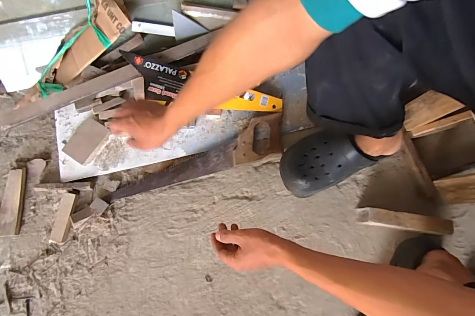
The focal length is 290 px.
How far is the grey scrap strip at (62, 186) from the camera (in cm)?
62.4
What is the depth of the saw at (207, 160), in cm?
63.9
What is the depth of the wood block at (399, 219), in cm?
58.8
